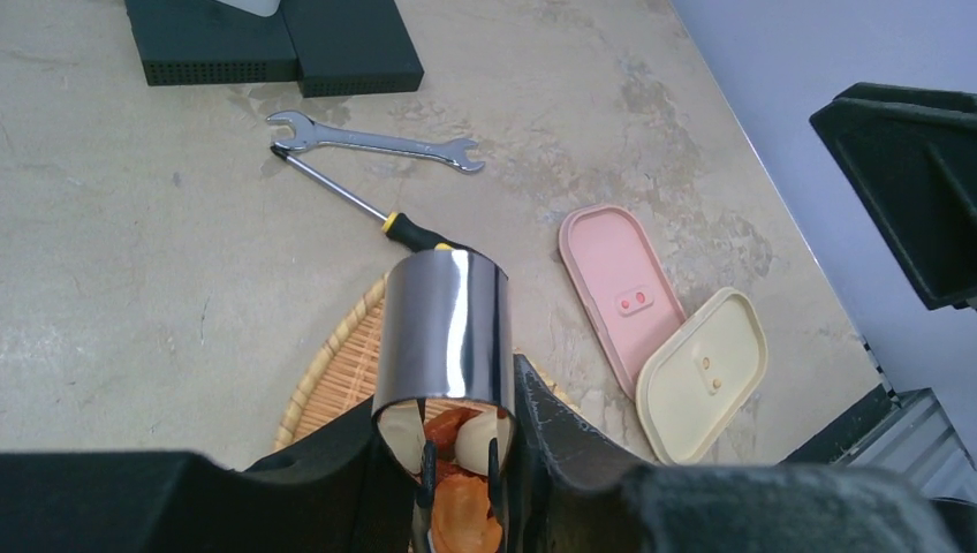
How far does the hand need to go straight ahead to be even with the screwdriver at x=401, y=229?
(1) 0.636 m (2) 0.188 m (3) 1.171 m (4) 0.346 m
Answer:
(2) 0.188 m
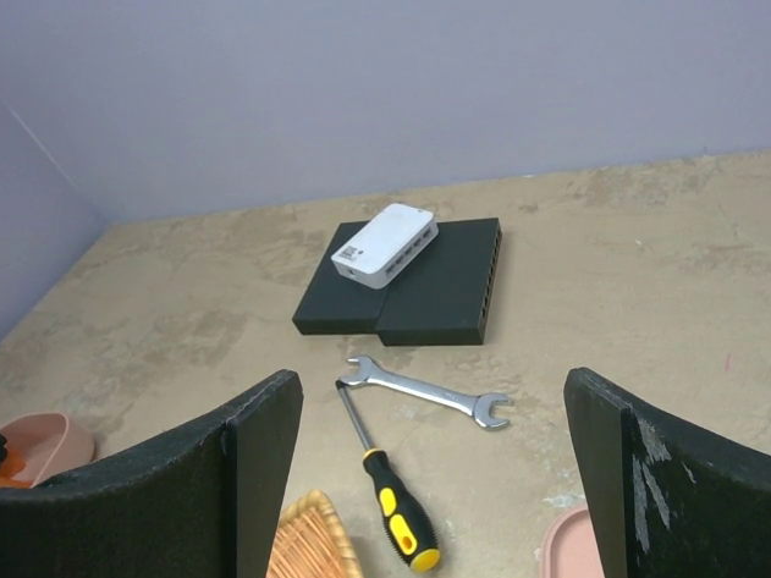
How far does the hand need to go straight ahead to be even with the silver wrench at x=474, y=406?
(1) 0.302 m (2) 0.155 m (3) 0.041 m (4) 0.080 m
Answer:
(2) 0.155 m
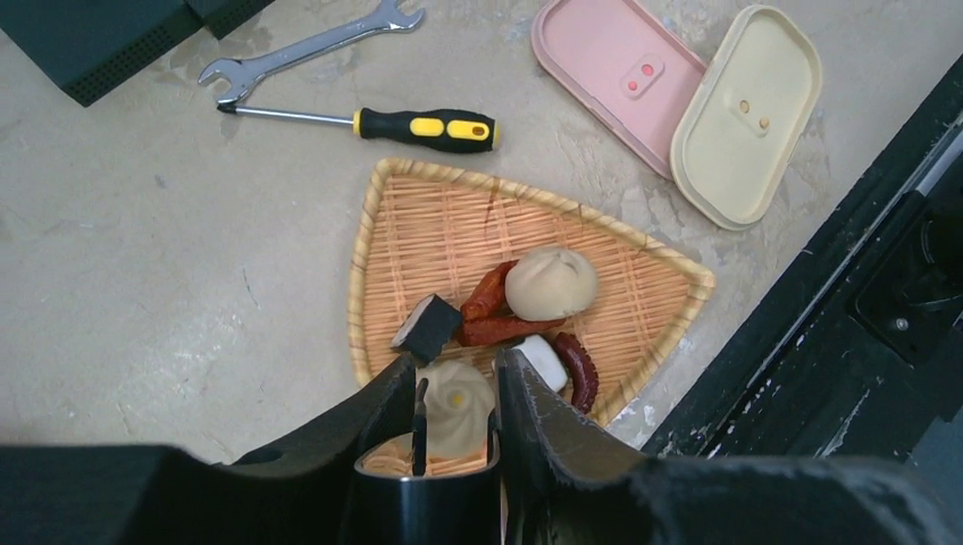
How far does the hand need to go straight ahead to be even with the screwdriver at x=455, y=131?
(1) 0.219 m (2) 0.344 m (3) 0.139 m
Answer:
(1) 0.219 m
